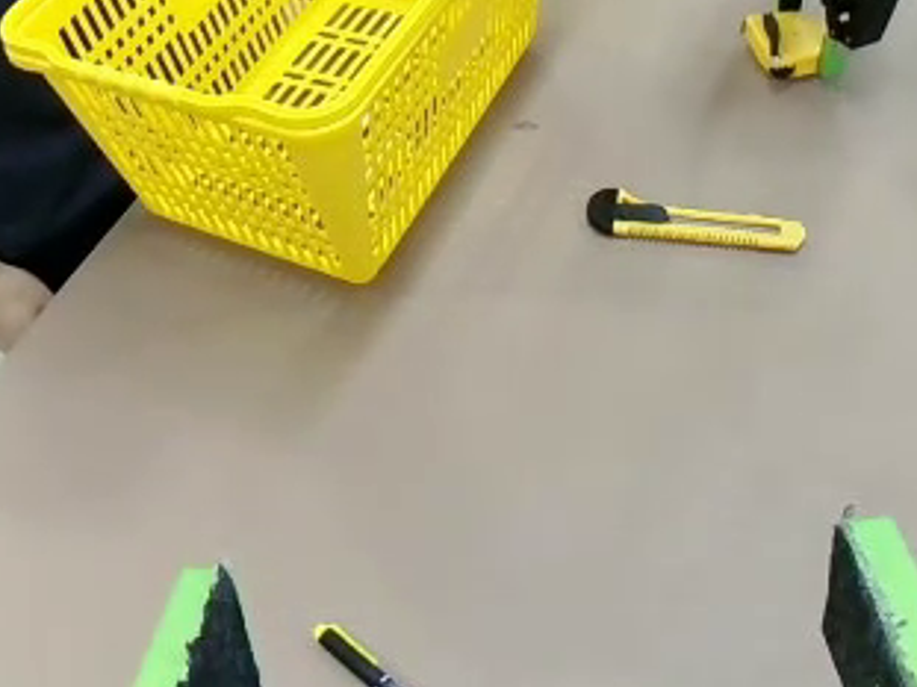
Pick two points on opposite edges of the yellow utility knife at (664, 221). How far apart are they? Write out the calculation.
True size ~ 14.2 cm
Edges: (587, 208), (799, 246)
Apparent size = sqrt((799 - 587)**2 + (246 - 208)**2) = 215 px
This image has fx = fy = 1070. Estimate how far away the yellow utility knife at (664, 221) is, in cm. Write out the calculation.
Depth = focal length * true size / apparent size = 1070 * 14.2 / 215 = 70.7 cm
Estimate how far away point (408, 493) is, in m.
0.596
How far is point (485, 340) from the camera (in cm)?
65.9
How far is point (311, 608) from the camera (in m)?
0.556
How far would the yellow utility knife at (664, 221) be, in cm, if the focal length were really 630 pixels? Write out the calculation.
Depth = focal length * true size / apparent size = 630 * 14.2 / 215 = 41.6 cm
